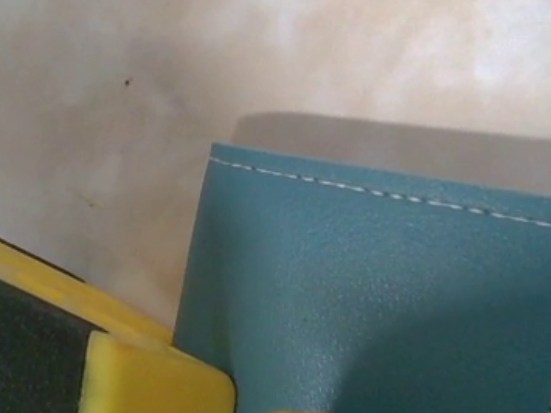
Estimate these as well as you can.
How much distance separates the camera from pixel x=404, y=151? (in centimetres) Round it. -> 11 cm.
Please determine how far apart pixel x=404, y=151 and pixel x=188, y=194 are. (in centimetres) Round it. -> 5 cm.
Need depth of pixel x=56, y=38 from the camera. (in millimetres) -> 152 mm.
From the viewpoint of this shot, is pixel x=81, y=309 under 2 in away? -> No.
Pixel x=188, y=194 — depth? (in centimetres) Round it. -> 13 cm.
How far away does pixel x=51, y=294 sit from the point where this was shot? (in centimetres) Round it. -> 10 cm.
